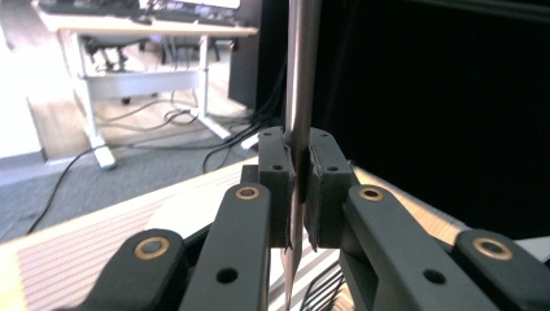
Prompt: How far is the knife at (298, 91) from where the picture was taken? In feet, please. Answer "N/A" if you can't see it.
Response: 0.3

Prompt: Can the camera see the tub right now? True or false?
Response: false

